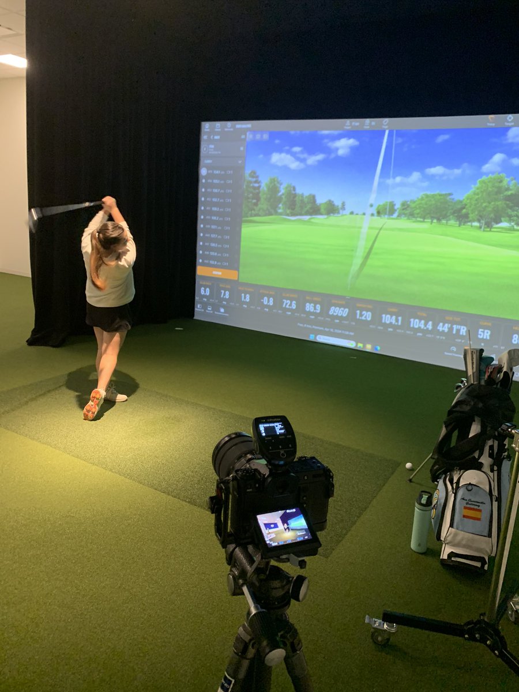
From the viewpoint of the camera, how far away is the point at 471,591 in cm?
198

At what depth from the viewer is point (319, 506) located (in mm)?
1103

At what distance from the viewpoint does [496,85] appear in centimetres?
429

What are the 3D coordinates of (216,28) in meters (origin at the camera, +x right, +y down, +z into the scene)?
(-0.39, -2.85, 4.75)

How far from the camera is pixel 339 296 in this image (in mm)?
5254

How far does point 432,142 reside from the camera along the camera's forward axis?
460 centimetres

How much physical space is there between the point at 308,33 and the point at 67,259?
10.1ft

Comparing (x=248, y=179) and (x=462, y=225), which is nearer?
(x=462, y=225)

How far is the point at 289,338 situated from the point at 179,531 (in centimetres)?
349

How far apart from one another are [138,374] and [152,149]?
9.12ft

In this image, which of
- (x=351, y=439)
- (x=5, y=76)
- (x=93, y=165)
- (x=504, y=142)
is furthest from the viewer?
(x=5, y=76)

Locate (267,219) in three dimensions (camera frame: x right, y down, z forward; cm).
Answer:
(8, -134, 563)

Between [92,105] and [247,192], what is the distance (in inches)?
67.5

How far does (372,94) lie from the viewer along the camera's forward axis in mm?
4816

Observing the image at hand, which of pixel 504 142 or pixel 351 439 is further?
pixel 504 142

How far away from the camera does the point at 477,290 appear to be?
15.1 feet

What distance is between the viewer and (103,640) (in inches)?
65.1

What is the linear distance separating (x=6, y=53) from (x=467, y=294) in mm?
6176

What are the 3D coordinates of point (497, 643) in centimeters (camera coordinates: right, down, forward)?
(69, 87, 154)

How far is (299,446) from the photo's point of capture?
3.05 metres

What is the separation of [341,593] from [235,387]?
7.33 ft

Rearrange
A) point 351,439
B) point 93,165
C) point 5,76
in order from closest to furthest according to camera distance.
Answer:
point 351,439 < point 93,165 < point 5,76

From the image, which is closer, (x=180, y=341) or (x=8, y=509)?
(x=8, y=509)
